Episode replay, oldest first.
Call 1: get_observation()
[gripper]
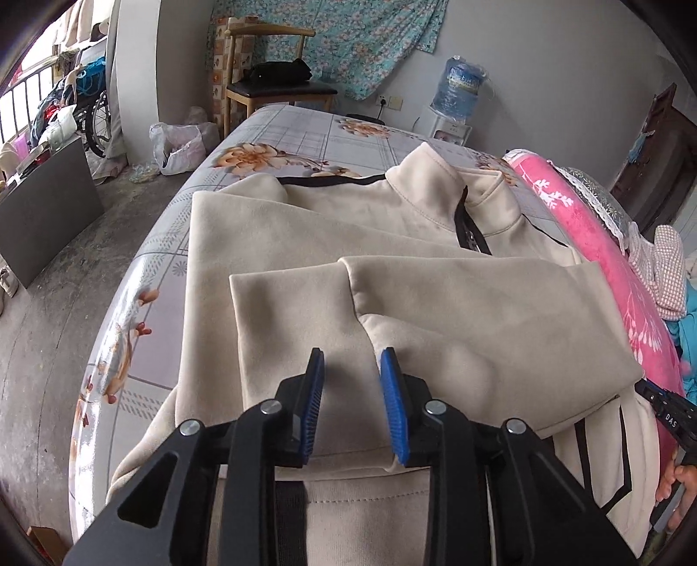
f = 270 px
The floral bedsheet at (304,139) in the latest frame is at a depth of 337 millimetres.
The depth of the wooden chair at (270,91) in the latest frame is 759 millimetres.
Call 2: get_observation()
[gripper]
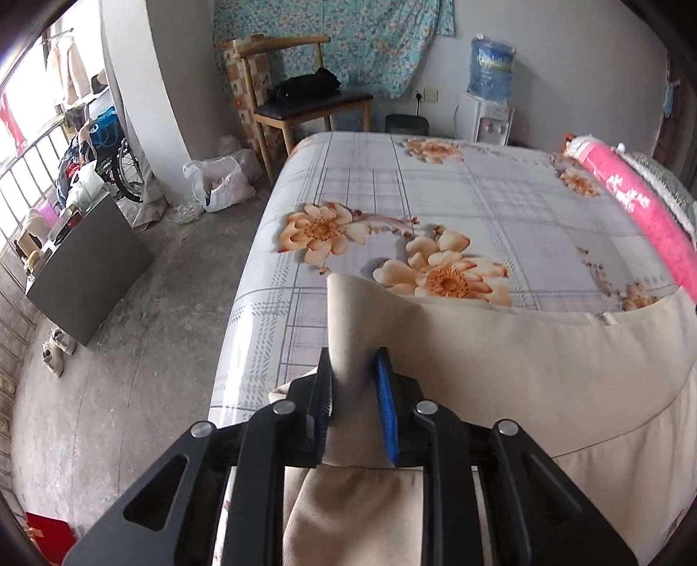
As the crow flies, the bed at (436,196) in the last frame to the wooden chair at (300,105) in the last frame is 823 millimetres.
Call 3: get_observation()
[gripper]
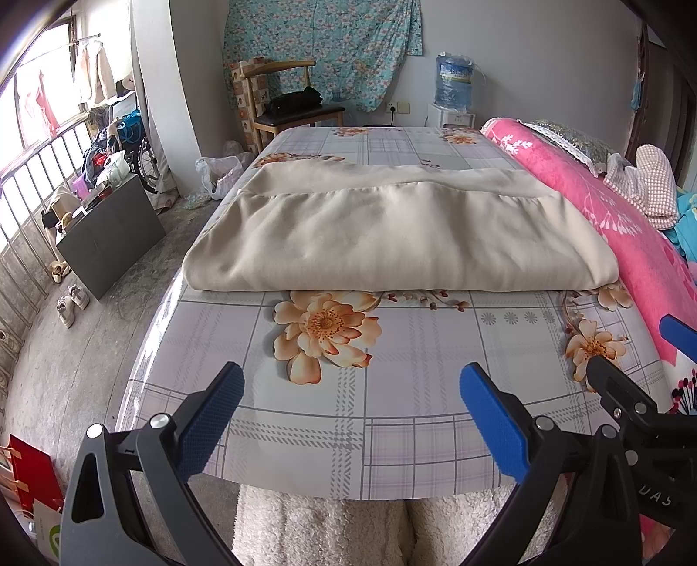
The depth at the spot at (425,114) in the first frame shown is 1380 millimetres.
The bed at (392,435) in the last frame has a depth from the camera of 165 millimetres.
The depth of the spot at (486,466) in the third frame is 141 millimetres.
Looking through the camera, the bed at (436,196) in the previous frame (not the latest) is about 279 millimetres away.
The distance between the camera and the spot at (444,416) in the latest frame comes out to 170 millimetres.
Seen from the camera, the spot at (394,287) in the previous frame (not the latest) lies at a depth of 206 millimetres.
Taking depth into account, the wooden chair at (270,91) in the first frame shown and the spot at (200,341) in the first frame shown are 1023 millimetres apart.
